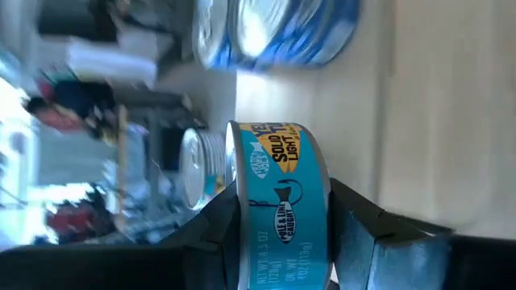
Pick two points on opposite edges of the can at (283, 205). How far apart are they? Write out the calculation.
Actual span ≈ 3.1 cm
Edge pixels: (240, 206), (328, 205)
Span in the image = √((328 − 240)² + (206 − 205)²) = 88 px
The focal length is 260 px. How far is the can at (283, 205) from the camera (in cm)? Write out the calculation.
Distance = focal length × actual span / span in the image = 260 × 3.1 / 88 = 9.2 cm
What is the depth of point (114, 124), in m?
2.84
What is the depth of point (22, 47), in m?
3.07
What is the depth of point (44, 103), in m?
2.88
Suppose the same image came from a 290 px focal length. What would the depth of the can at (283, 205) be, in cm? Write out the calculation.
Distance = focal length × actual span / span in the image = 290 × 3.1 / 88 = 10.2 cm
